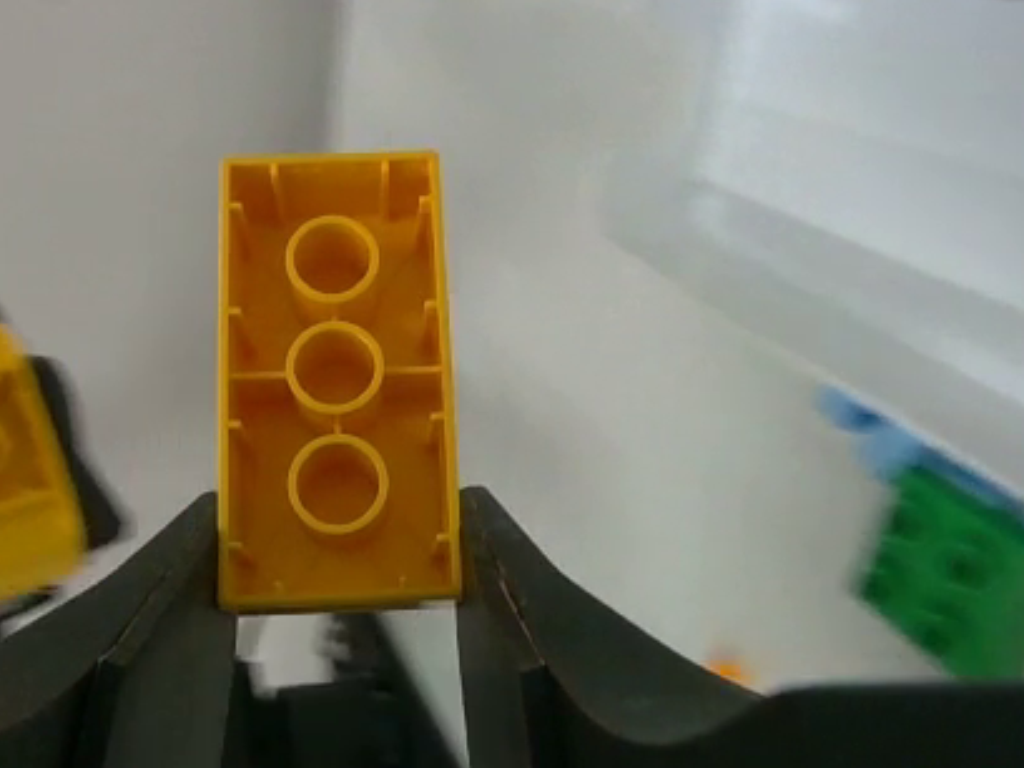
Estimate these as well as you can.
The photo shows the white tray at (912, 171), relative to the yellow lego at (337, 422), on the right.
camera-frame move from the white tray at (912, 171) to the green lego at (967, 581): 3 millimetres to the right, 81 millimetres down and 14 millimetres back
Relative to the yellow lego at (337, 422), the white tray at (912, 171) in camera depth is farther.
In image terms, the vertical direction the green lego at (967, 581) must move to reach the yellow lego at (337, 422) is up.
